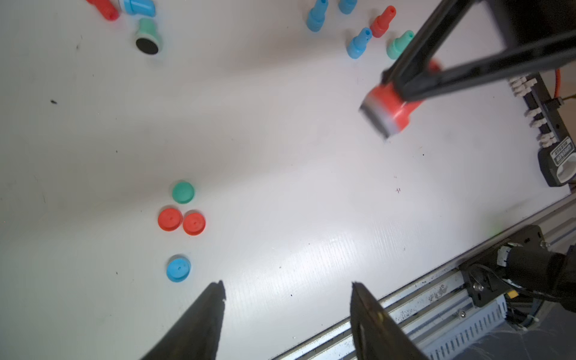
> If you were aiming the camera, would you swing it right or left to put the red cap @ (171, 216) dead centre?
left
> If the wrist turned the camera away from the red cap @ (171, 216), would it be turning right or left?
right
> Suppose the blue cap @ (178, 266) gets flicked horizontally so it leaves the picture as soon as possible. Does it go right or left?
left
